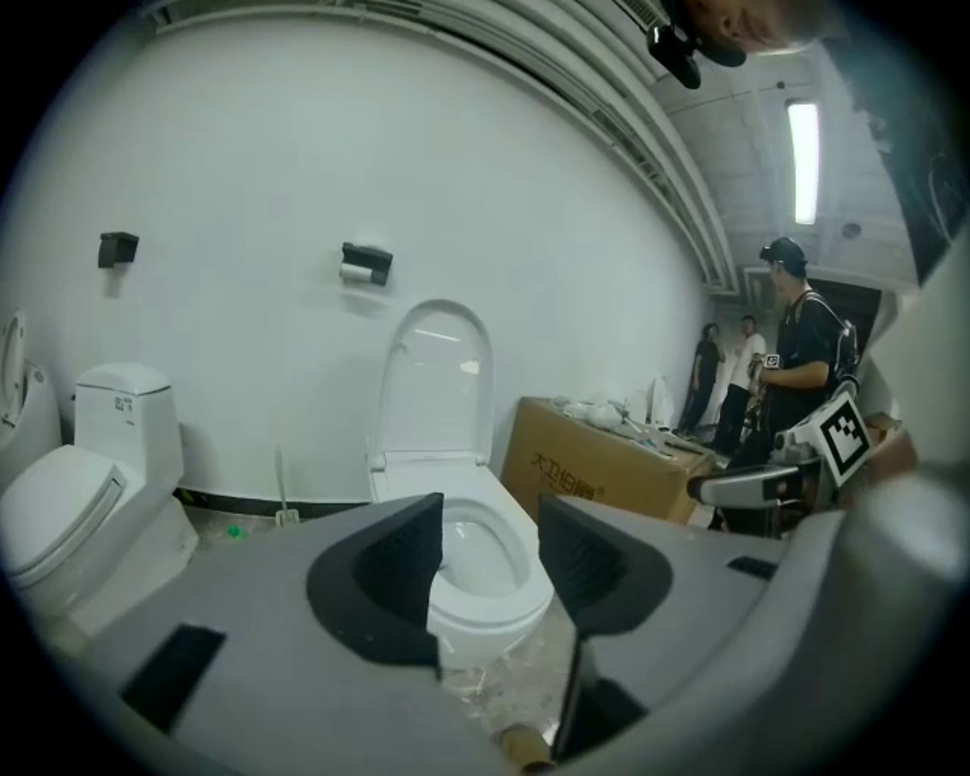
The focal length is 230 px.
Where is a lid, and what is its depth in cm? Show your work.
Position in the image: (435, 388)
Edges: (431, 300), (431, 452)
Apparent size = 452 - 300 = 152 px
Actual size ≈ 48.2 cm
Distance = focal length * actual size / apparent size = 230 * 48.2 / 152 = 72.9 cm
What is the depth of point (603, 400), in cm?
158.0
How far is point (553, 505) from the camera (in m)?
0.101
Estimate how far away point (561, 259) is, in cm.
111.7
